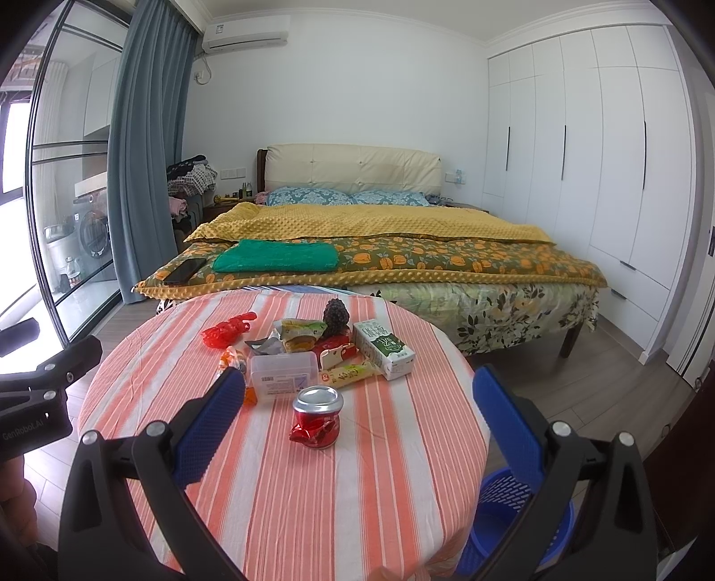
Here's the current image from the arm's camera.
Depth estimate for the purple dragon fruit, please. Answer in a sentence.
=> There isn't a purple dragon fruit in this view.
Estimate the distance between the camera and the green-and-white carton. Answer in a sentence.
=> In camera coordinates, the green-and-white carton has a depth of 41.1 cm.
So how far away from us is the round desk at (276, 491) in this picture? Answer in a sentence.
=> The camera is separated from the round desk at (276, 491) by 22.8 cm.
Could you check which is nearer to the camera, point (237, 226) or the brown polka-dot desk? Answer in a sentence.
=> I can't find the brown polka-dot desk in this picture.
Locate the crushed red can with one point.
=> (316, 418)
